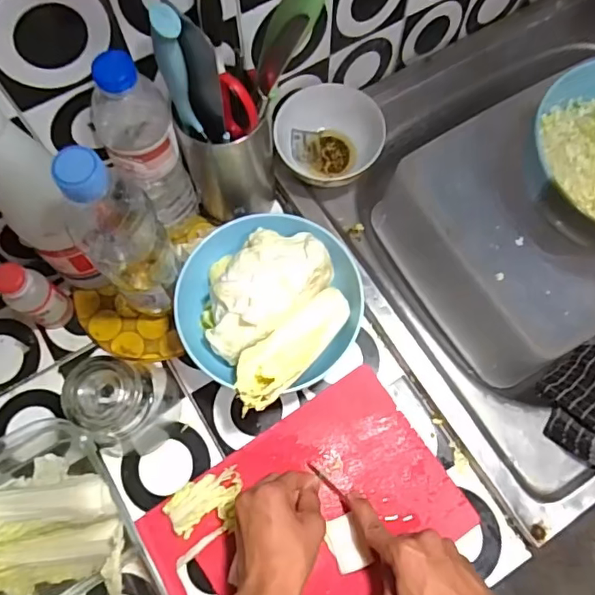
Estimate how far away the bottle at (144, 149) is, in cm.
48.2
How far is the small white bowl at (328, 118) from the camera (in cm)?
57.4
